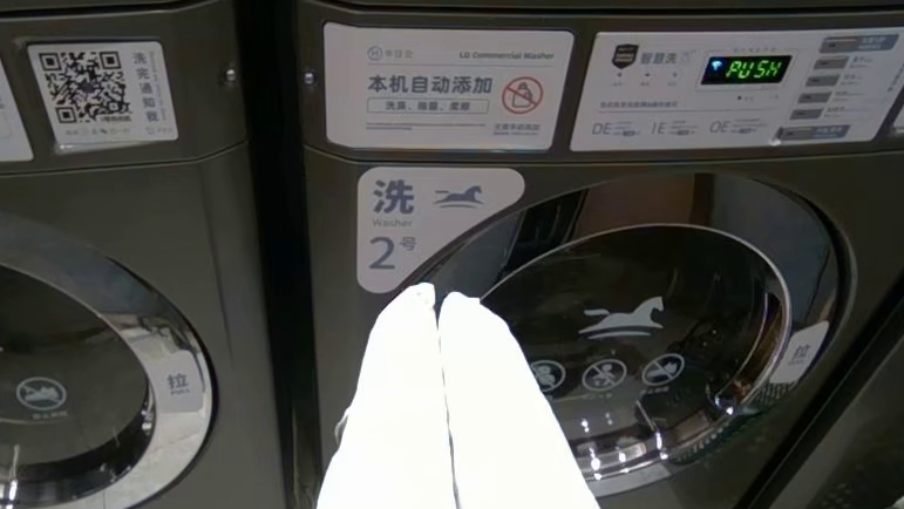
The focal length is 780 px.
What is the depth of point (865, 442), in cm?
107.3
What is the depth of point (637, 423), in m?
1.02
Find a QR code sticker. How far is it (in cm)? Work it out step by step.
Location: (102, 80)
Edge pixels: (43, 96), (168, 90)
Size in pixels = sqrt((168 - 43)**2 + (96 - 90)**2) = 125 px
Actual size ~ 9.6 cm
Distance = focal length * actual size / size in pixels = 780 * 9.6 / 125 = 59.9 cm
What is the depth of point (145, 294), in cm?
78.7
